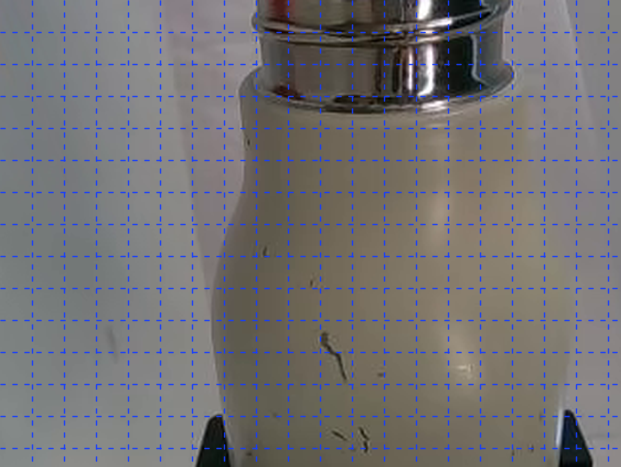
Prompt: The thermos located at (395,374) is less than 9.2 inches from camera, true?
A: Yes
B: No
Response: A: Yes

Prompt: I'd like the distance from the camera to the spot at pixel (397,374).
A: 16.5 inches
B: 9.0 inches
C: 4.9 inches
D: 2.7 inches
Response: C: 4.9 inches

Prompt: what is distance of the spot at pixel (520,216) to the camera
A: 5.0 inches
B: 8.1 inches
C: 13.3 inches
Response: A: 5.0 inches

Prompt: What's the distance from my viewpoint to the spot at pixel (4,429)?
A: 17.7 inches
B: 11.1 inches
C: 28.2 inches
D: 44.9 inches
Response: B: 11.1 inches

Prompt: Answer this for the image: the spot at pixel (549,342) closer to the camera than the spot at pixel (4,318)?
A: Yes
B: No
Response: A: Yes

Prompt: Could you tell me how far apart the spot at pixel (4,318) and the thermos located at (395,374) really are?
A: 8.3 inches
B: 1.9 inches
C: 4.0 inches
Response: A: 8.3 inches

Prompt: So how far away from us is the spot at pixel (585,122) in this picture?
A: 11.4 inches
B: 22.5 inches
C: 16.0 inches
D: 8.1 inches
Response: B: 22.5 inches

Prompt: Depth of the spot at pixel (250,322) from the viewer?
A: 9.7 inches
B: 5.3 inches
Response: B: 5.3 inches

